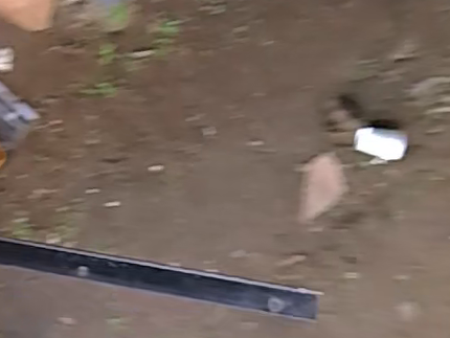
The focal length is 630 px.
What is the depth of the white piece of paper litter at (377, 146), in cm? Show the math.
Opposite edges: (353, 140), (407, 148)
True size ~ 12.3 cm
Size in the image = sqrt((407 - 353)**2 + (148 - 140)**2) = 55 px
Depth = focal length * true size / size in the image = 630 * 12.3 / 55 = 140.9 cm
